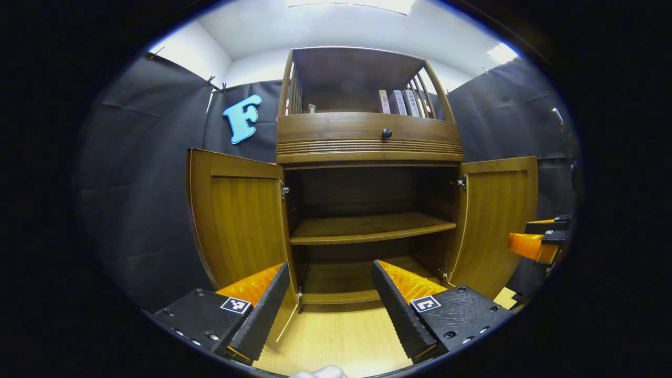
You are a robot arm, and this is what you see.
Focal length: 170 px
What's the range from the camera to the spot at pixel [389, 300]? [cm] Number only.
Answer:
9.1
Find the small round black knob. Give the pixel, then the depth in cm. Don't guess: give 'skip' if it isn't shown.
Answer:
[387, 133], 37.2 centimetres
